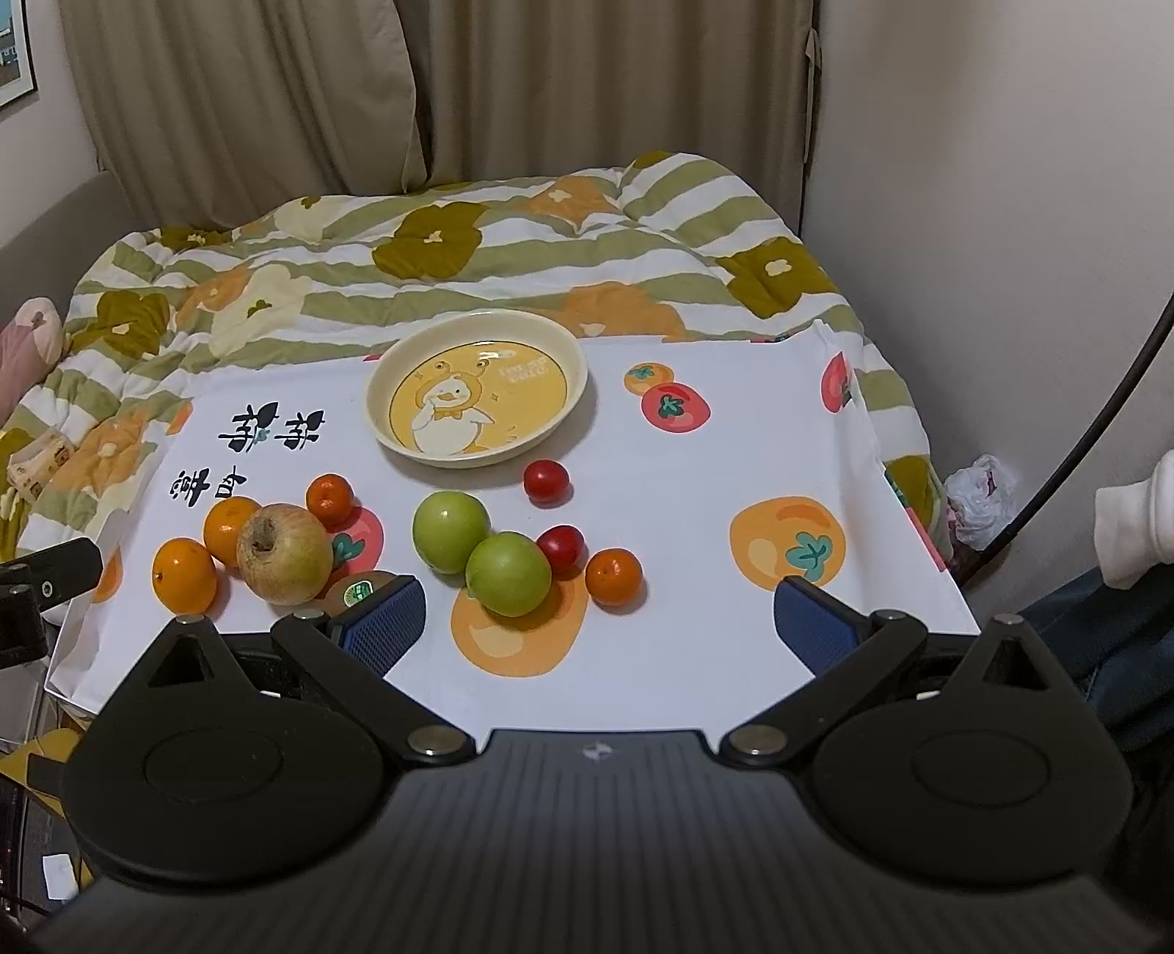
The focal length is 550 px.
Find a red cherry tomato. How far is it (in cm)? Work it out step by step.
Pixel: (562, 549)
Opposite edges: (552, 528), (576, 567)
Size in the image = √((576 − 552)² + (567 − 528)²) = 46 px
Real size ≈ 3.0 cm
Depth = focal length × real size ÷ size in the image = 550 × 3.0 ÷ 46 = 35.9 cm
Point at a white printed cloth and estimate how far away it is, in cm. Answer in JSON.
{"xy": [734, 661], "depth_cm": 31.6}
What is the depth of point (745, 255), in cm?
98.6
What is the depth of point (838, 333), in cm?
73.3
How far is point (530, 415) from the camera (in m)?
0.46
